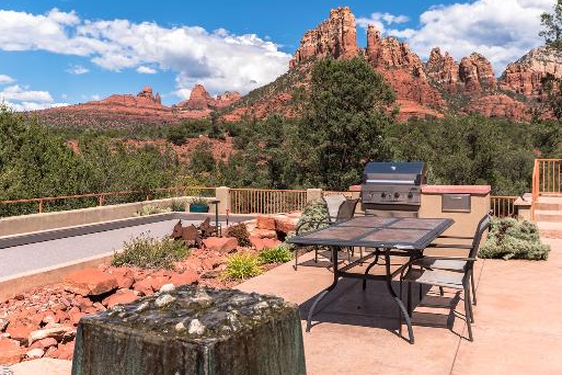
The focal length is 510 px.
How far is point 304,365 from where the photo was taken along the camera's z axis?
5.49 feet

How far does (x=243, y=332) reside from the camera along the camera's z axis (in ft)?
4.76

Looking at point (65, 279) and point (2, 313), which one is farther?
point (65, 279)

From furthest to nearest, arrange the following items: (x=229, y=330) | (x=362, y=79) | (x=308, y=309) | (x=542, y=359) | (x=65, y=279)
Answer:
1. (x=362, y=79)
2. (x=65, y=279)
3. (x=308, y=309)
4. (x=542, y=359)
5. (x=229, y=330)

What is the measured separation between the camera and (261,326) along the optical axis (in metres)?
1.51

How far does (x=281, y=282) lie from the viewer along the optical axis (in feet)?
23.3

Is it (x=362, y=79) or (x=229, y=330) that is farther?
(x=362, y=79)

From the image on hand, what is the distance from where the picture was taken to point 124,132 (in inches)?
2860

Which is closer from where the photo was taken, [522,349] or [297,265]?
[522,349]

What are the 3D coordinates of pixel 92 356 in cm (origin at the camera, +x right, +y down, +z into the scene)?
(-56, 50, 152)

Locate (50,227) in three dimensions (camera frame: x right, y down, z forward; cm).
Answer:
(-596, 104, 1324)

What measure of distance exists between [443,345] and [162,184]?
16864 millimetres

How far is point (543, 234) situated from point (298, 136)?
1793 centimetres

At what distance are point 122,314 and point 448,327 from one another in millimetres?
4201

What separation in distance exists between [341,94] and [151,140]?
4332 centimetres

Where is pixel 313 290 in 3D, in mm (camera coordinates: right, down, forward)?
(424, 1322, 6589)

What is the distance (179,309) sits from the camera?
159 centimetres

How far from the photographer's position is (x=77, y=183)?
1748cm

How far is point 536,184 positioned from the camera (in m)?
12.7

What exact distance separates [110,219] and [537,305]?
41.5 feet

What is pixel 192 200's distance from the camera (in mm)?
18863

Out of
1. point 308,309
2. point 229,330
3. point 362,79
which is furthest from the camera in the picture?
point 362,79

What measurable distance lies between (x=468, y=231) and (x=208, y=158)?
40742 mm
